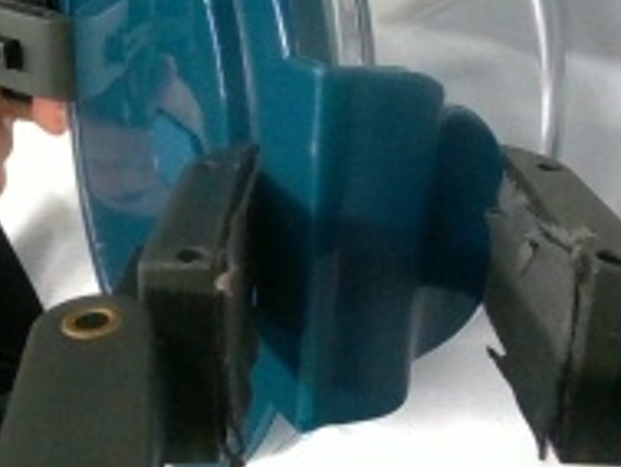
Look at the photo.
What's farther from the viewpoint: the spot at pixel <445, 77> or the spot at pixel <464, 172>?
=> the spot at pixel <445, 77>
What's farther from the viewpoint: the spot at pixel <57, 406> or the spot at pixel <14, 106>?
=> the spot at pixel <14, 106>
What's farther from the viewpoint: the spot at pixel <504, 166> or the spot at pixel <478, 353>?
=> the spot at pixel <478, 353>
what is distance of the spot at pixel <119, 327> to the camera
=> 6.6 cm
Calculate the distance from the spot at pixel <478, 353> to the spot at pixel <464, 172>.
=> 8.0 cm
Please give distance of the spot at pixel <445, 77> from the spot at pixel <14, 106>.
=> 16.7 cm
Distance, the spot at pixel <119, 327> to the spot at pixel <504, 166>?
=> 5.7 cm
